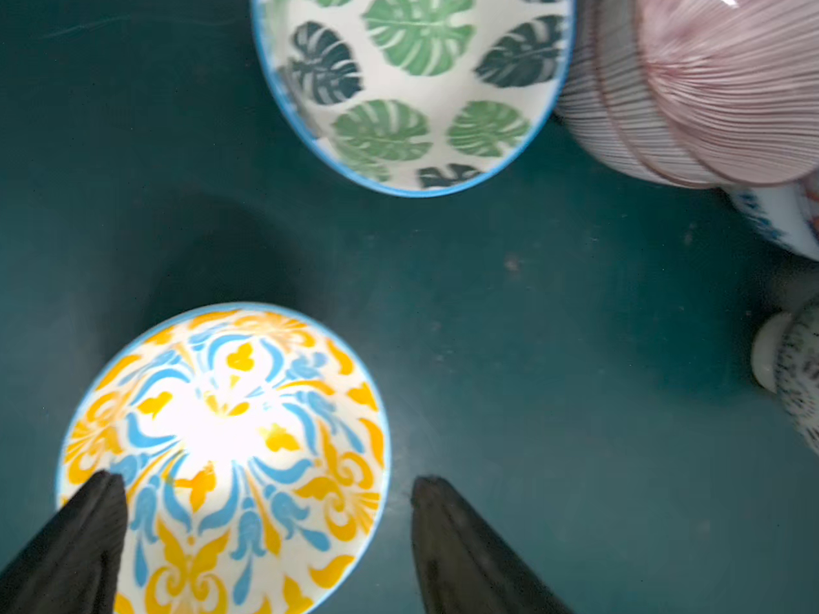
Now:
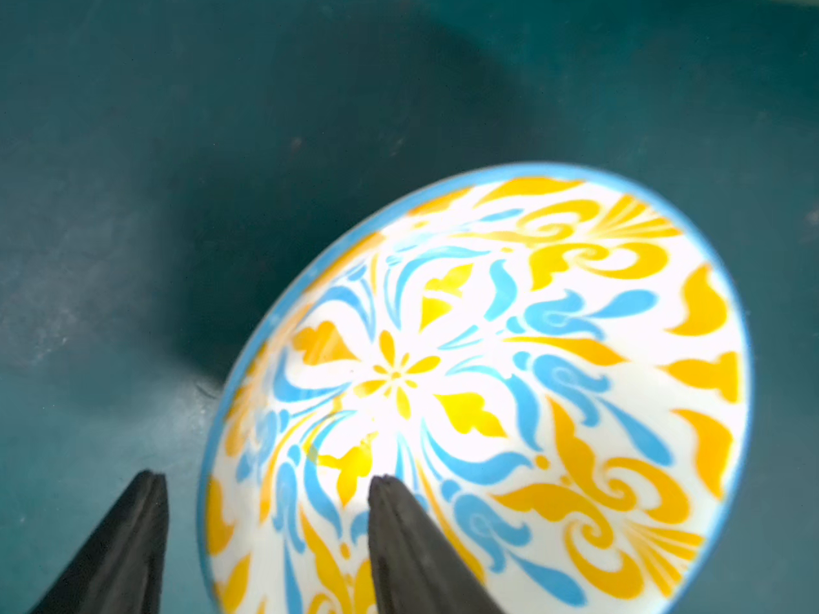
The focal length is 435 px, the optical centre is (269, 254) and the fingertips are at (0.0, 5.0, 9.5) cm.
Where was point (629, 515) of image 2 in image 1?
[351, 488]
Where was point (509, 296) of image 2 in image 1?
[279, 358]
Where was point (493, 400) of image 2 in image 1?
[290, 426]
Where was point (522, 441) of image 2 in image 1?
[309, 451]
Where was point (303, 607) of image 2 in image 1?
[147, 575]
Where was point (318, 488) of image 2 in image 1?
[174, 502]
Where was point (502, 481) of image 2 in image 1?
[299, 479]
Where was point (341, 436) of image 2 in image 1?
[190, 465]
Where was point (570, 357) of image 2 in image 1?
[317, 391]
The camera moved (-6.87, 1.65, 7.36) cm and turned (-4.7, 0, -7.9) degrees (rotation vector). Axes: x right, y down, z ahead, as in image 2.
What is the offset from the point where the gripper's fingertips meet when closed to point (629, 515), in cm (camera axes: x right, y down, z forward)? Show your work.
Match in image 1: (351, 488)
Lens distortion: small
Corrected for the turn = (351, 488) rotated by (4.7, 0, 7.9) degrees = (318, 452)
Disparity in x = 318 - 629 = -311 px
Pixels from centre = 318 - 269 = 49 px
Depth = (focal length * move right - pixels from centre * move ahead) / disparity = (435 * (-6.87) - 49 * 7.36) / (-311) = (-2988.45 - 360.64) / (-311) = -3349.09 / (-311) = 10.8 cm
Right of the camera: about 9.0 cm
Down from the camera: about 6.1 cm
From the fingertips = (right, down, depth) - fingertips = (9.0, 6.1, 10.8) - (0.0, 5.0, 9.5) = (9.0, 1.1, 1.3) cm
If I closed now, would that point be between the fingertips? no
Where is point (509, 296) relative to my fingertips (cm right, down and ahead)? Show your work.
Match in image 1: (279, 358)
Lens distortion: small
Corrected for the turn = (279, 358) rotated by (4.7, 0, 7.9) degrees = (267, 321)
Disparity in x = 267 - 509 = -242 px
Pixels from centre = 267 - 269 = -2 px
Depth = (focal length * move right - pixels from centre * move ahead) / disparity = (435 * (-6.87) - (-2) * 7.36) / (-242) = (-2988.45 - (-14.72)) / (-242) = -2973.73 / (-242) = 12.3 cm
Right of the camera = (x - centre x) * depth / focal length = (509 - 269) * 12.3 / 435 = 6.8 cm
Down from the camera = (y - centre y) * depth / focal length = (296 - 254) * 12.3 / 435 = 1.2 cm
From the fingertips = (right, down, depth) - fingertips = (6.8, 1.2, 12.3) - (0.0, 5.0, 9.5) = (6.8, -3.8, 2.8) cm
If I closed now, would that point be between the fingertips? no
